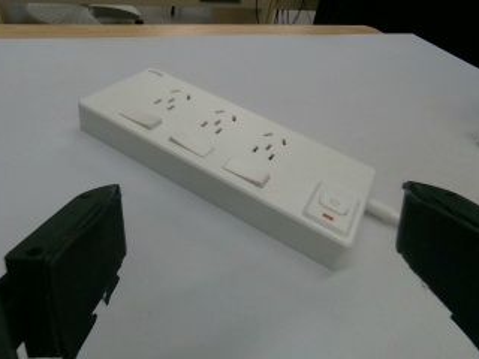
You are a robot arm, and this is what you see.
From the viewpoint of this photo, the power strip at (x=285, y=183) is 21.3 centimetres away.
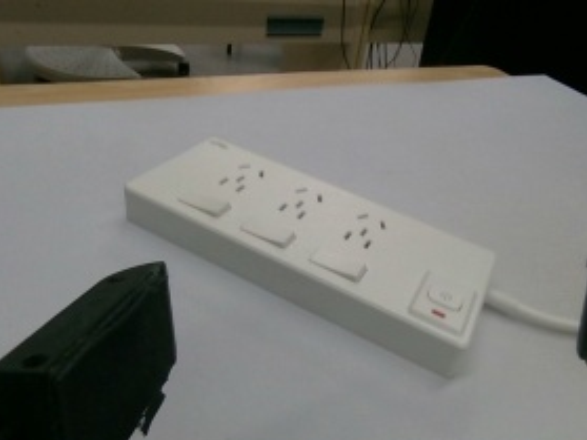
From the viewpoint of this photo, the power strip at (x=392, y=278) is 24.4 centimetres away.
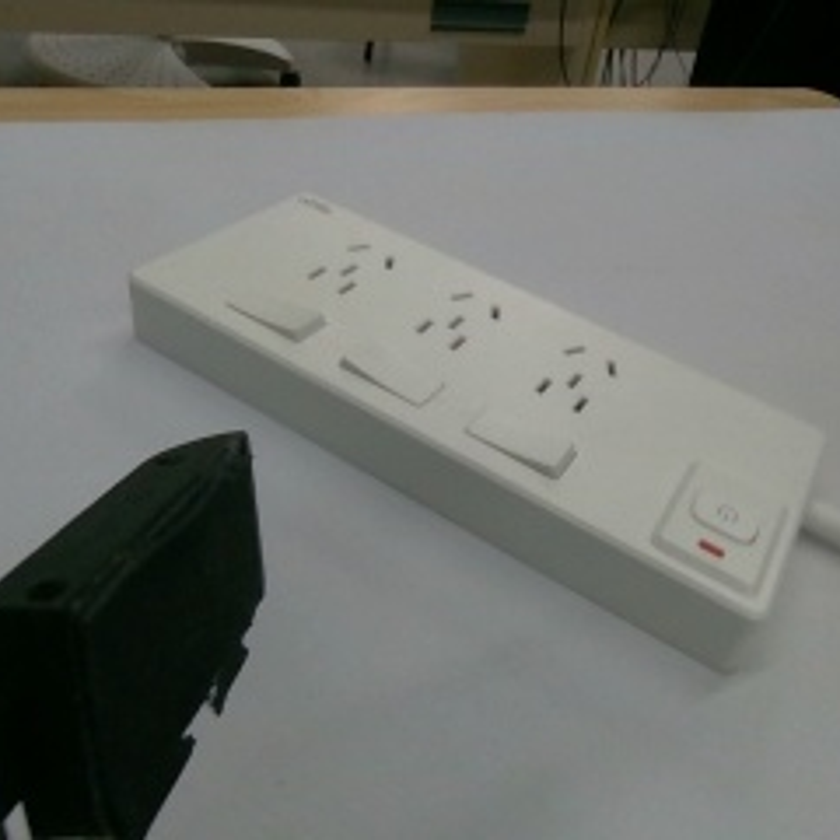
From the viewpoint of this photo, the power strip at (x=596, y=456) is 21.4 centimetres away.
